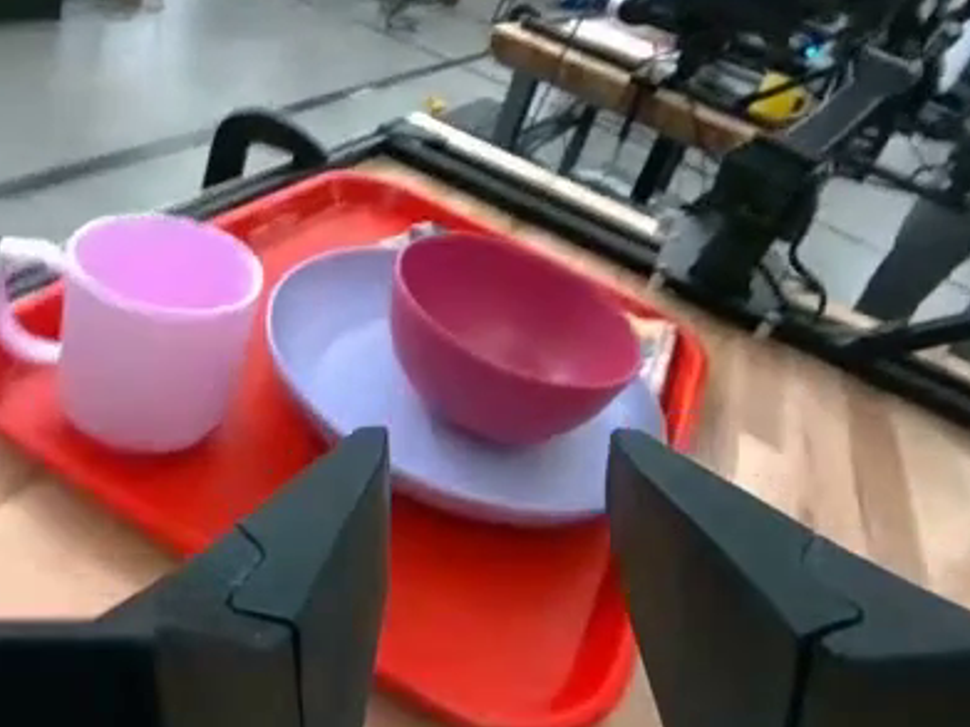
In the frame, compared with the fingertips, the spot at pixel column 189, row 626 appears lower.
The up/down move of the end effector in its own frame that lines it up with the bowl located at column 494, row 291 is 10 cm down.
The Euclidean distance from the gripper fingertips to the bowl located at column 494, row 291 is 41 cm.
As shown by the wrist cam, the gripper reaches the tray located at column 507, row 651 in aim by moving down.
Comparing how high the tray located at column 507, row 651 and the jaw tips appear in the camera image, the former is lower.
